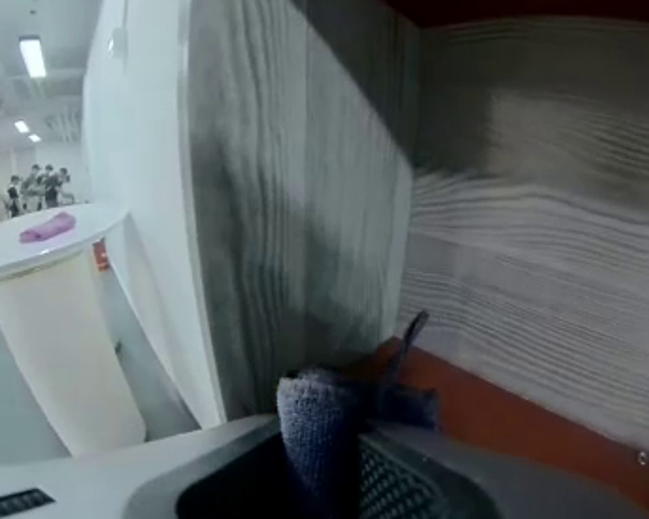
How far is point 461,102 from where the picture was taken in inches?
5.40

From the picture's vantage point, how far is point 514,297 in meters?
0.139

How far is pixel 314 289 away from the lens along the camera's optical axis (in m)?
0.129

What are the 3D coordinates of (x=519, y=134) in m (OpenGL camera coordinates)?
(0.097, 0.063, -0.121)

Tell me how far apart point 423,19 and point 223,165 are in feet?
0.455

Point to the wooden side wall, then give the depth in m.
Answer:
[299, 185], 0.108 m

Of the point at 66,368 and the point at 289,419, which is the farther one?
the point at 66,368

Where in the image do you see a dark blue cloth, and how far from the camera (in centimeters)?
(314,431), 8.6 centimeters

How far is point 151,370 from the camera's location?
3.661 feet

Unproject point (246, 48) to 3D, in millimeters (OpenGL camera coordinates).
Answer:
(-25, 68, -78)

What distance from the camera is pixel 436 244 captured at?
0.547ft

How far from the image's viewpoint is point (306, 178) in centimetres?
11.0

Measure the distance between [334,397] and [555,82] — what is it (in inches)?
6.62

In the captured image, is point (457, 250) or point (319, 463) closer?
point (319, 463)

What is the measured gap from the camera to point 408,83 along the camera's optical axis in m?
0.142

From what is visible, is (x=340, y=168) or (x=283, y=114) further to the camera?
(x=340, y=168)

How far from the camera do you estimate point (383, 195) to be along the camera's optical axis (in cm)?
15.1

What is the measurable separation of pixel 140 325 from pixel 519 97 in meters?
1.773
